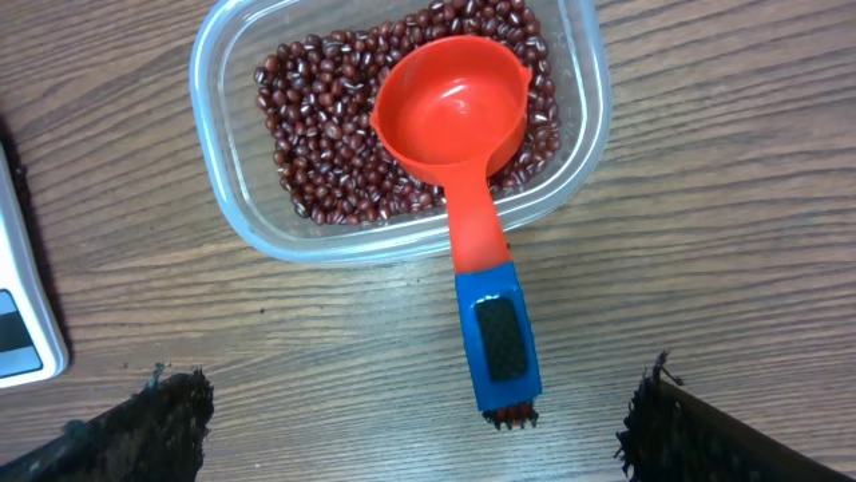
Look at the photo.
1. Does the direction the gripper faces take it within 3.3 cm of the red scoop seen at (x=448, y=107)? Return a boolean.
false
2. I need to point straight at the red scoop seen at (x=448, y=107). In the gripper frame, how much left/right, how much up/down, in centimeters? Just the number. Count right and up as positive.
1.0, 4.3
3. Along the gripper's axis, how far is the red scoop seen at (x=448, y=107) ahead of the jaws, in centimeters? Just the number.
13.9
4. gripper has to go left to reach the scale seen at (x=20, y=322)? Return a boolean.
true
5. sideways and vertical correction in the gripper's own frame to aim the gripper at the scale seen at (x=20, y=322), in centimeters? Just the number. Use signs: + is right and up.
-25.3, -8.8
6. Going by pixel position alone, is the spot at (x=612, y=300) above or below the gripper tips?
above
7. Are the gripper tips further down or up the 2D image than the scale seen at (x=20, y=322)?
down
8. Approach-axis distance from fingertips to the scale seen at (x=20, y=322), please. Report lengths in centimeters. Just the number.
14.9
